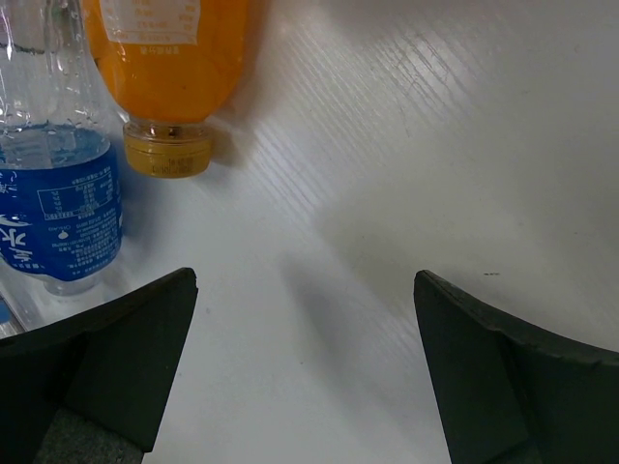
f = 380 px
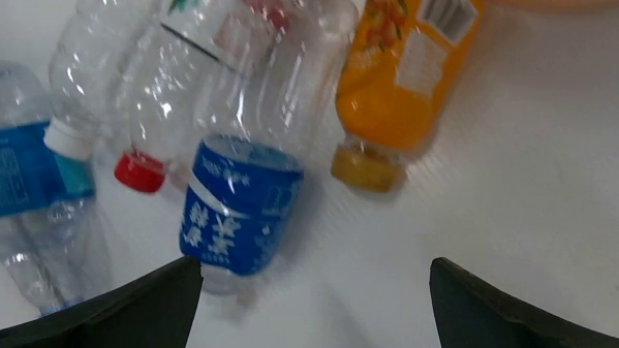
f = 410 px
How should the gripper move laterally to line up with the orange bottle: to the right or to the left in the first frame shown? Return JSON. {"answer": "left"}
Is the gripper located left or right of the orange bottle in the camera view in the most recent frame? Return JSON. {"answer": "left"}
